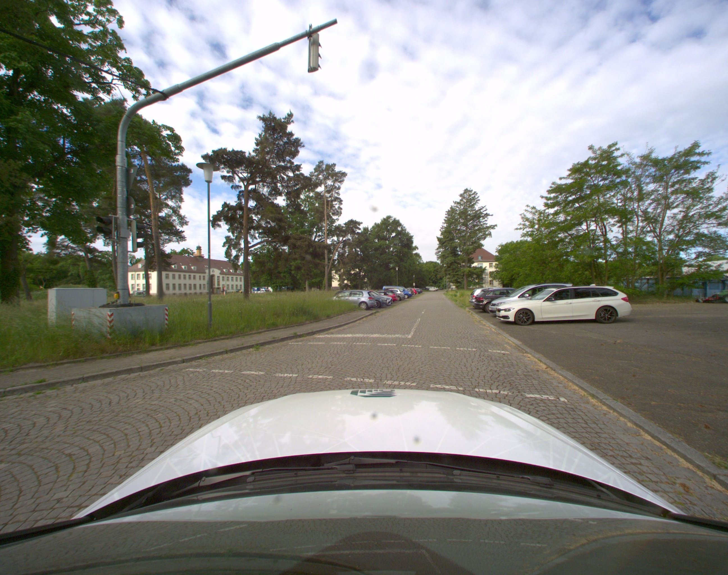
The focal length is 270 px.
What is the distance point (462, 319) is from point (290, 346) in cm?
879

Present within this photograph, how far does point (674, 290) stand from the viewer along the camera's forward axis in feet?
66.4

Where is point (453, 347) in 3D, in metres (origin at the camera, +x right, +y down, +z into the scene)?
(2.18, 1.59, 7.08)

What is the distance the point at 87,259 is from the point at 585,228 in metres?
64.1

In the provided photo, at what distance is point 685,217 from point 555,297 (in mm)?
12426

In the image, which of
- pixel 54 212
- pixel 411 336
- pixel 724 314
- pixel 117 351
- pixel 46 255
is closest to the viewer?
pixel 117 351

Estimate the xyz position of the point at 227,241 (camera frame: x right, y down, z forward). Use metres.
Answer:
(-33.65, -10.41, 64.95)

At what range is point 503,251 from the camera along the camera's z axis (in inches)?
856

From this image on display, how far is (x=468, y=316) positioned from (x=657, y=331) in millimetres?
7675

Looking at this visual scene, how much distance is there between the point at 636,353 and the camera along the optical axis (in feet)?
19.3

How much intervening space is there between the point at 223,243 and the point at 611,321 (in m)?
71.3

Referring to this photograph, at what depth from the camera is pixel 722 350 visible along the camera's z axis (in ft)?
19.1

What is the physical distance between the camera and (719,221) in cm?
1562

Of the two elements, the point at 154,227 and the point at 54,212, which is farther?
the point at 154,227

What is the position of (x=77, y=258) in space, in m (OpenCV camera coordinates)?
(-48.66, -4.48, 45.40)

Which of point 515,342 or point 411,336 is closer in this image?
point 515,342

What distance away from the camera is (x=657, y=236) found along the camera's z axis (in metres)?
18.6

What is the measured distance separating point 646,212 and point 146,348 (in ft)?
89.8

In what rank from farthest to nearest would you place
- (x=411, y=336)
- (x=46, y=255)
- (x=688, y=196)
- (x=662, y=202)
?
(x=46, y=255), (x=662, y=202), (x=688, y=196), (x=411, y=336)

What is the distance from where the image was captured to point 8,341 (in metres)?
5.90

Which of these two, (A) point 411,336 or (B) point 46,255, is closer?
(A) point 411,336

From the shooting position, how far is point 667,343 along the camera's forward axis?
265 inches

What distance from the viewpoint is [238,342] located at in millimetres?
8118
